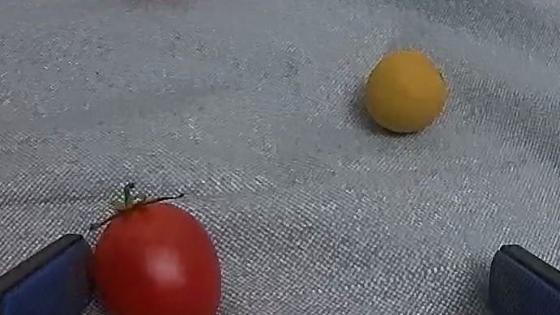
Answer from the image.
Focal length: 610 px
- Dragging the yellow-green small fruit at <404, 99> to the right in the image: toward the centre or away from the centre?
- Away from the centre.
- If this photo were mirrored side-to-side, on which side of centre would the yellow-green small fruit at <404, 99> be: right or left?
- Left.
